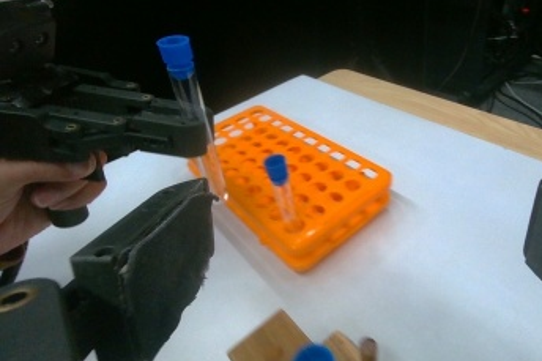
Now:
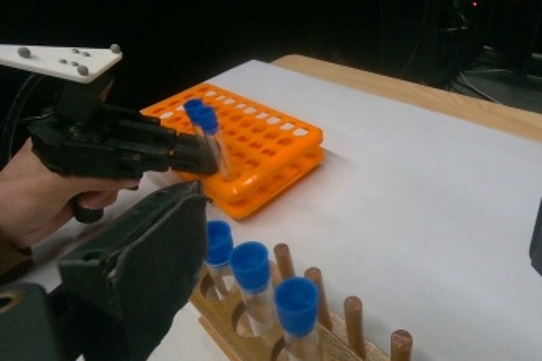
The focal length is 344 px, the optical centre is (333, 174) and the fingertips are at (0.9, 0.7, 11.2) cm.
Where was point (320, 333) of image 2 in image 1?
out of view
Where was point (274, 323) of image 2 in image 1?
out of view
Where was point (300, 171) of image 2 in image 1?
[365, 216]
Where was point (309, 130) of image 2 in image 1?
[378, 172]
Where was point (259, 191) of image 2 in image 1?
[323, 242]
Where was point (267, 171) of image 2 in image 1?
[334, 220]
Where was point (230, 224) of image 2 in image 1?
[291, 277]
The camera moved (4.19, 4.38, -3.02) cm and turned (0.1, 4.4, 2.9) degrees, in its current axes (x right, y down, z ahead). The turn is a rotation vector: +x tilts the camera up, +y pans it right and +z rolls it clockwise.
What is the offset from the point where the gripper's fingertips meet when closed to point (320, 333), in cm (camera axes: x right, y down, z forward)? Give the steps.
In image 1: out of view, so can't triangulate
Estimated depth ≈ 15.4 cm
Right of the camera = (x - centre x) × depth / focal length = (320 - 333) × 15.4 / 344 = -0.6 cm
Down from the camera = (y - centre y) × depth / focal length = (333 - 174) × 15.4 / 344 = 7.1 cm
Offset = (right, down, depth) - fingertips = (-0.6, 7.1, 15.4) - (0.9, 0.7, 11.2) = (-1.5, 6.4, 4.2) cm
Between the fingers? no
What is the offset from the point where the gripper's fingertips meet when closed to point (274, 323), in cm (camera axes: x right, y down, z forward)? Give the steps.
In image 1: out of view, so can't triangulate
Estimated depth ≈ 16.1 cm
Right of the camera = (x - centre x) × depth / focal length = (274 - 333) × 16.1 / 344 = -2.8 cm
Down from the camera = (y - centre y) × depth / focal length = (323 - 174) × 16.1 / 344 = 7.0 cm
Offset = (right, down, depth) - fingertips = (-2.8, 7.0, 16.1) - (0.9, 0.7, 11.2) = (-3.7, 6.3, 4.9) cm
Between the fingers? no
